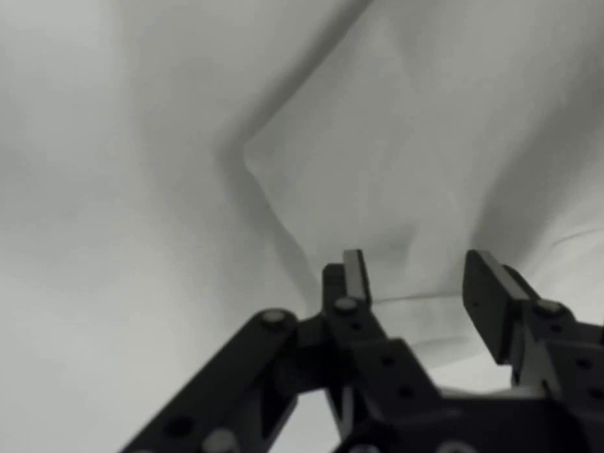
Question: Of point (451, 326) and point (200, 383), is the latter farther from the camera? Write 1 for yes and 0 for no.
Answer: 0

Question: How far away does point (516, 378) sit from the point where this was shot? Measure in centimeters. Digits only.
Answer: 13.2

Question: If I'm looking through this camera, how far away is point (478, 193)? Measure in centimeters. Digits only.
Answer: 21.0

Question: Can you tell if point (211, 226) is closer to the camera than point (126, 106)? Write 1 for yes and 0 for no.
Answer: 0

